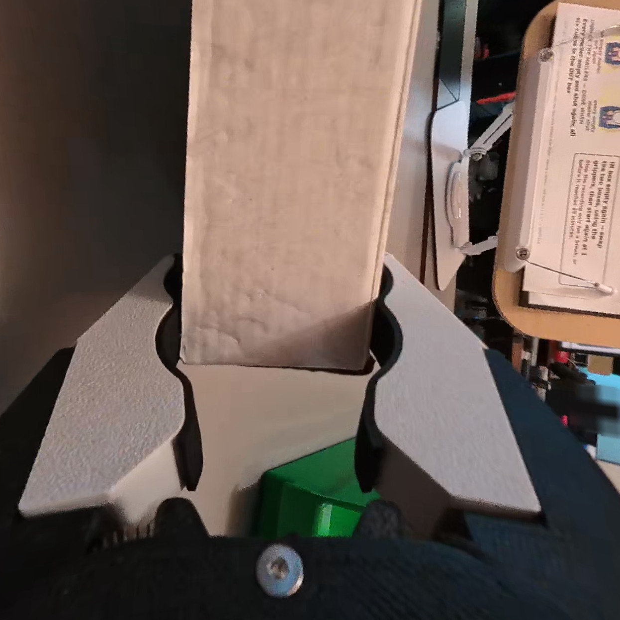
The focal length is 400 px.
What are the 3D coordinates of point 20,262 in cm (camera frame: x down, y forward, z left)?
(-1.6, 12.4, 9.6)

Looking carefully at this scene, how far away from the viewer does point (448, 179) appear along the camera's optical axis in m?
0.520

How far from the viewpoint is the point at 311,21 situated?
0.089 metres

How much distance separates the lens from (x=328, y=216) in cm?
10.1

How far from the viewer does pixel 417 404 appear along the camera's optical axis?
79mm

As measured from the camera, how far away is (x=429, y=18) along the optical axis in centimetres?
41.9

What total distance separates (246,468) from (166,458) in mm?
185

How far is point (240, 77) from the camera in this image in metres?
0.091

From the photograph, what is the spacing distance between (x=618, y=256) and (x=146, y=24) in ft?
1.445

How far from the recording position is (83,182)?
0.138m

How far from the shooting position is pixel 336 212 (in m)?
0.101

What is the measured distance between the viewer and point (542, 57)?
0.393 meters

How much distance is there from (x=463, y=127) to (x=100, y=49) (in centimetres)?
54.0

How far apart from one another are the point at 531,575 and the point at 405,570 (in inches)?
0.71

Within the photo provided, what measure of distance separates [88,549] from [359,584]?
0.037m

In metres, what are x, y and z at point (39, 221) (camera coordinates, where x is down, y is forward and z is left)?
(-0.030, 0.127, 0.092)

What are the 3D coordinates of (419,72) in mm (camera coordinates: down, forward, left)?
(-245, 411, -111)

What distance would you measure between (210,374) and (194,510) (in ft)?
0.489
